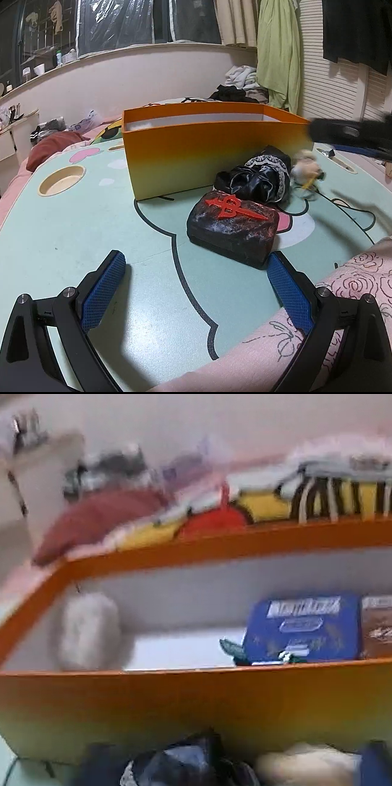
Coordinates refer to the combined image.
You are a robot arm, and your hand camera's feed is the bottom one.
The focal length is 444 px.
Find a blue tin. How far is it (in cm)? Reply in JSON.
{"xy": [304, 627], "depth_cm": 24.9}
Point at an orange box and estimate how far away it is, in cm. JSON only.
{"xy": [238, 699], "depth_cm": 17.3}
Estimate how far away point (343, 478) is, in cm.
38.3
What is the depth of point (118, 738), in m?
0.21
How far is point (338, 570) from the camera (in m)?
0.27
